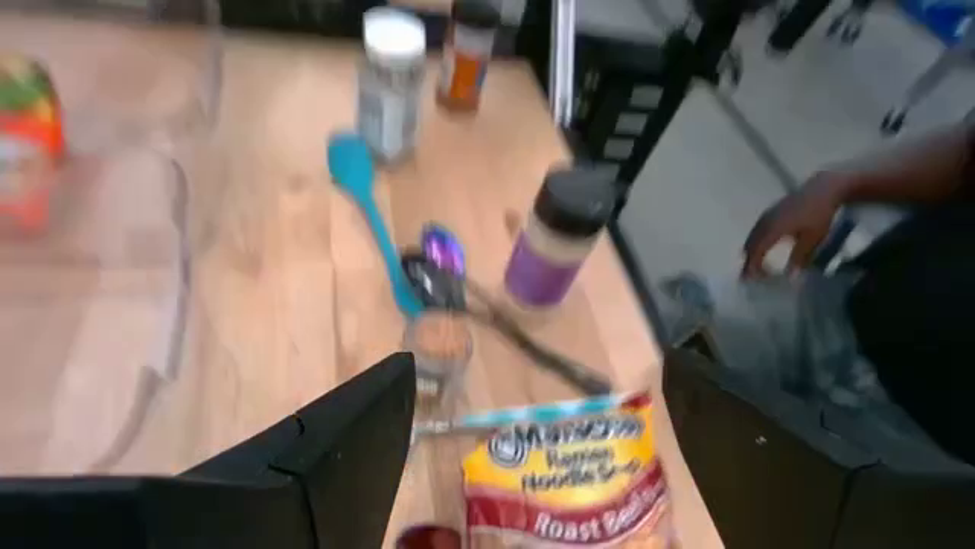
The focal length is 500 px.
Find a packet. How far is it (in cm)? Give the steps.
Location: (564, 478)
Edge pixels: (464, 499), (662, 469)
Apparent span = √((662 − 464)² + (499 − 469)²) = 200 px
True span ≈ 10.7 cm
Distance from the camera = focal length × true span ÷ apparent span = 500 × 10.7 ÷ 200 = 26.8 cm
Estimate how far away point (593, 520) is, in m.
0.234
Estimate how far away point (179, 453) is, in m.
0.254
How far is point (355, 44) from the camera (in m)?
0.525
